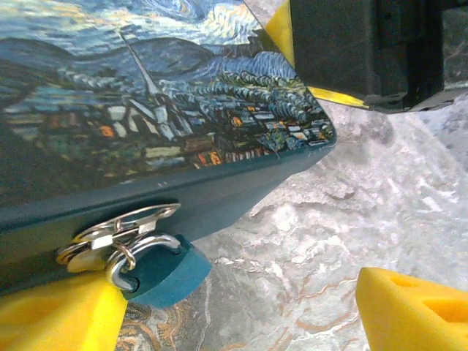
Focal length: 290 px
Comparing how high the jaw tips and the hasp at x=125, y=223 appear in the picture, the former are lower.
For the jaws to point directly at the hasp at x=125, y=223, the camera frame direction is up.
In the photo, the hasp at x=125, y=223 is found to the left of the gripper.
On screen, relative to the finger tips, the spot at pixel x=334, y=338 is lower.
